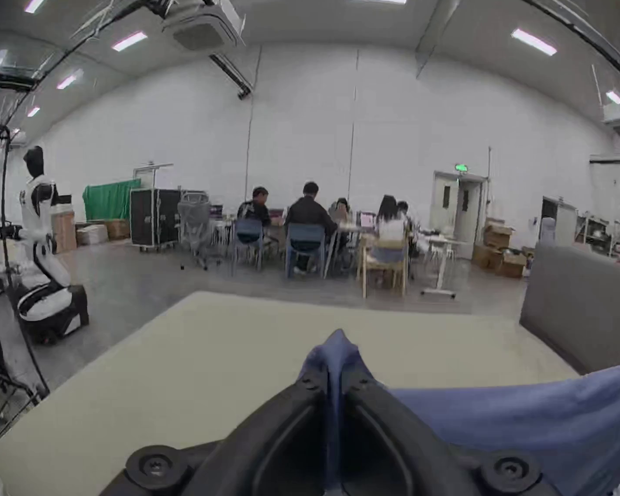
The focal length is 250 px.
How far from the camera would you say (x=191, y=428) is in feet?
1.611

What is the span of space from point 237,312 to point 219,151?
19.550ft

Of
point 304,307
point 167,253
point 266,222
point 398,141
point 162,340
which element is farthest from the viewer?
point 398,141

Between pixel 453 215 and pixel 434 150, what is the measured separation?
1753 mm

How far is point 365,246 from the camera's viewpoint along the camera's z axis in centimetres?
301.1

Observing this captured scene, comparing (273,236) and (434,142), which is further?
(434,142)

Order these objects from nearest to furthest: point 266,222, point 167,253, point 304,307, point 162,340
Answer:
point 162,340
point 304,307
point 266,222
point 167,253

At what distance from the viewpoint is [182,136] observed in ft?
19.947

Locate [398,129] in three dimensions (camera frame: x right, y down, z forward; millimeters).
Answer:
(2102, -2945, 5375)

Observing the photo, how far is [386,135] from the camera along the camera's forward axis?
17.870 ft

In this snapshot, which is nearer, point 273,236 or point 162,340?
point 162,340

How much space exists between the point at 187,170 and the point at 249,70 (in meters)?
3.224

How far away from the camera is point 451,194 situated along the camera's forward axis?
556.3 centimetres

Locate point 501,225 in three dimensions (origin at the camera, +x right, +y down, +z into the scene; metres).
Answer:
(4.975, -0.677, 5.194)

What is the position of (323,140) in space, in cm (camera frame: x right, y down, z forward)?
(28.3, -260.2, 567.4)

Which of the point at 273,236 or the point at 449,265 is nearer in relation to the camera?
the point at 273,236

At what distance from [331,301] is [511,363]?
211.9 centimetres

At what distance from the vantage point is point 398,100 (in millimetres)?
5247

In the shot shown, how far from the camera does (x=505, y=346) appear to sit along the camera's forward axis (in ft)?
2.828

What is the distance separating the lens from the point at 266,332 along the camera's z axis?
1.053 m

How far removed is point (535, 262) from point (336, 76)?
623.7 cm

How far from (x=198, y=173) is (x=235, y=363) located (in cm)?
656.1

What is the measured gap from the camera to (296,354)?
895mm
